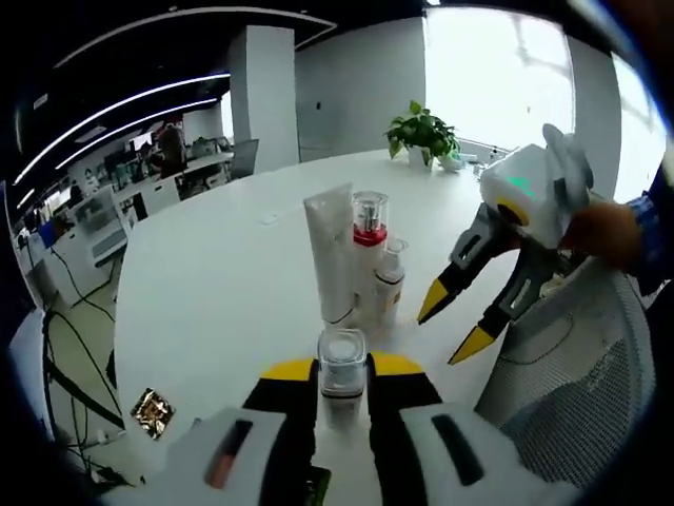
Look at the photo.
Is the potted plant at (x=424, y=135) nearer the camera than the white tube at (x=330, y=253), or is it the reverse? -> The white tube.
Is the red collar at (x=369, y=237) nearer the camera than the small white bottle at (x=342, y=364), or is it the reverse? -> The small white bottle.
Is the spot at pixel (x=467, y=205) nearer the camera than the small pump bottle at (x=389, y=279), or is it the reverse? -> The small pump bottle at (x=389, y=279).
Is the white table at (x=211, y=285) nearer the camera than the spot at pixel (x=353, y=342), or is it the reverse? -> The spot at pixel (x=353, y=342).
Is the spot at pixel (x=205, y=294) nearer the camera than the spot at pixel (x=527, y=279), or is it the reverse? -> The spot at pixel (x=527, y=279).
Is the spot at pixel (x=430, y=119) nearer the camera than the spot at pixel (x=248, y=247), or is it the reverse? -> The spot at pixel (x=248, y=247).
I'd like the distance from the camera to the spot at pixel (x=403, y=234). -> About 49.3 cm.
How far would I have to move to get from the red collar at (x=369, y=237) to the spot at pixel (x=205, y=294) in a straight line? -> About 30.2 cm.
